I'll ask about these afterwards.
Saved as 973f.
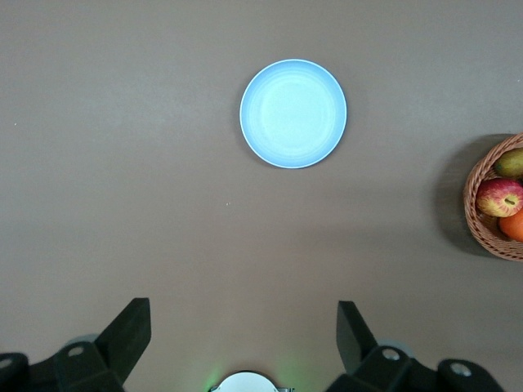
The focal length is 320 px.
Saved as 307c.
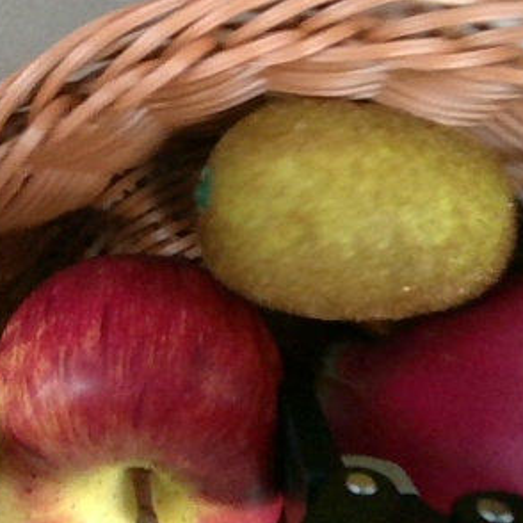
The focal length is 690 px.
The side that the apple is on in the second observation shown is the left.
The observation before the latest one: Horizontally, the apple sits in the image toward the right.
